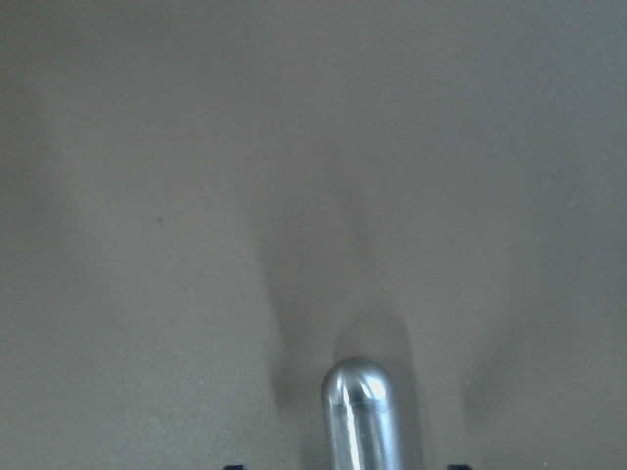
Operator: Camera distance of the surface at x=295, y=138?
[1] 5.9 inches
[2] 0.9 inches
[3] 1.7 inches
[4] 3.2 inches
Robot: 1
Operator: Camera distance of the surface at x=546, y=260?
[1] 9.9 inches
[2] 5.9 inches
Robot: 2
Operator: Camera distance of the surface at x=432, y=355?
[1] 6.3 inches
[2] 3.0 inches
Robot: 1
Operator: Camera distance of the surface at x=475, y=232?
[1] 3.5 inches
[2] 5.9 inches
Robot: 2
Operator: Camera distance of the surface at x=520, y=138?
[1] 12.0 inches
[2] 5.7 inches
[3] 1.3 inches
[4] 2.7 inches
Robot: 2
